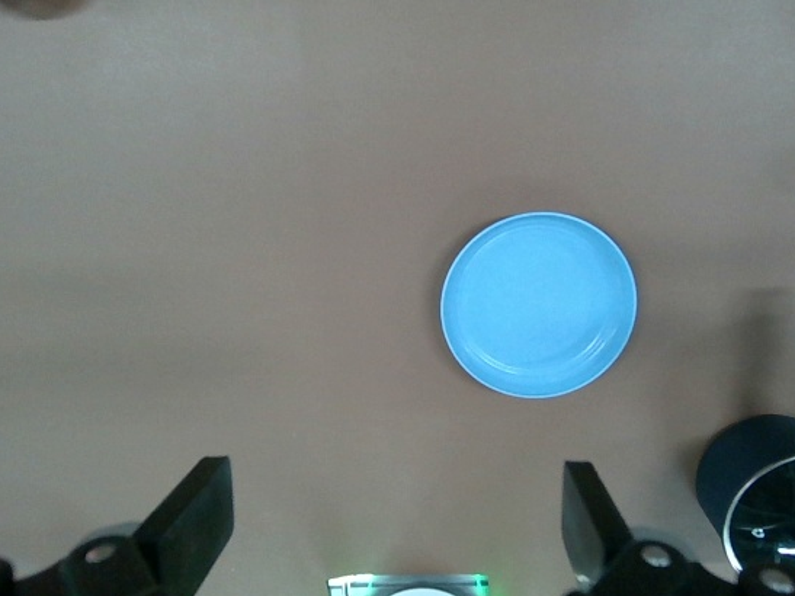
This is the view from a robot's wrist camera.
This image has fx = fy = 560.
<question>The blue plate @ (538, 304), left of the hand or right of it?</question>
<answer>Right.</answer>
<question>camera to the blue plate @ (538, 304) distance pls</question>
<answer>58.7 centimetres.</answer>
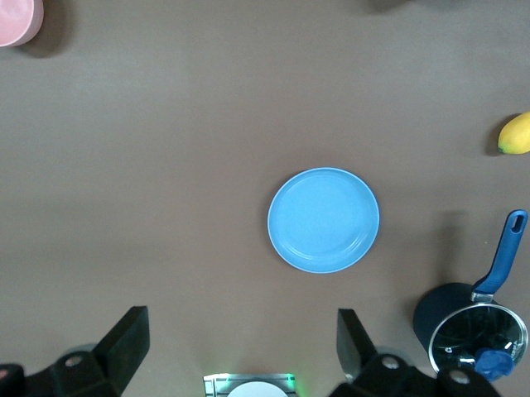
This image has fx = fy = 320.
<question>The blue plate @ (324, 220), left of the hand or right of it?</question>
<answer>Right.</answer>
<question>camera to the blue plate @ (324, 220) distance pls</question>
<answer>58.7 centimetres.</answer>
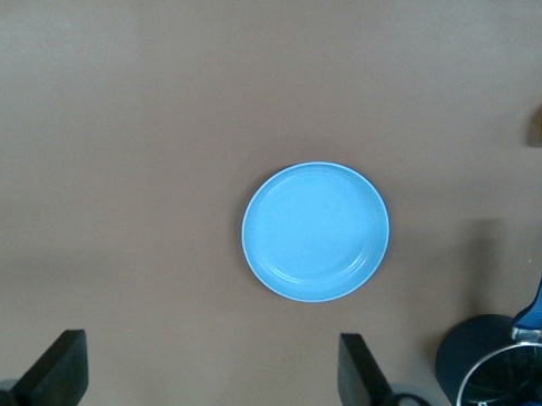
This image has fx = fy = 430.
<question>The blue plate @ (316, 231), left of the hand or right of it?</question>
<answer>Right.</answer>
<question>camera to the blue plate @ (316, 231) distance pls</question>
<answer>59.4 centimetres.</answer>
